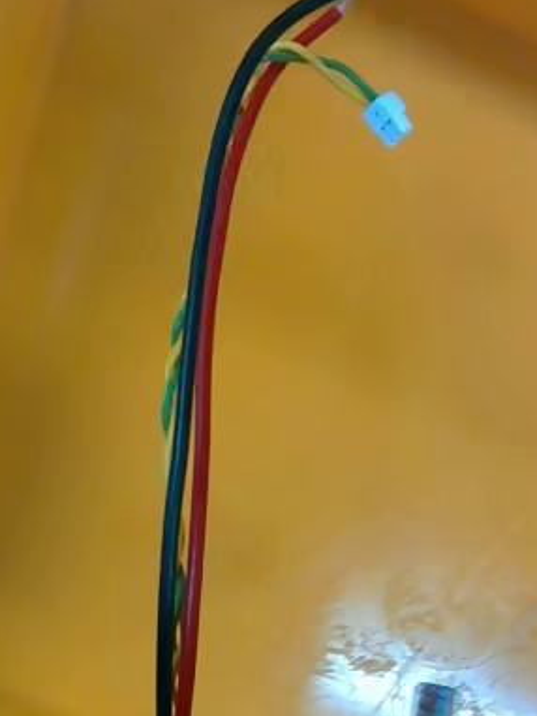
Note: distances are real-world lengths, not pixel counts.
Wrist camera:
measured distance the spot at pixel 132,513 to the spot at pixel 59,288: 2.6in.
true distance the spot at pixel 391,273 to the spot at pixel 109,83: 3.0in.
the spot at pixel 59,288 camera range: 7.3in.
the spot at pixel 226,294 camera distance: 7.2in.
the spot at pixel 455,205 → the spot at pixel 226,294 length: 2.2in.
the spot at pixel 391,273 depth (from camera): 7.1in.
range offset the spot at pixel 132,513 behind the spot at pixel 109,83: 1.5in.
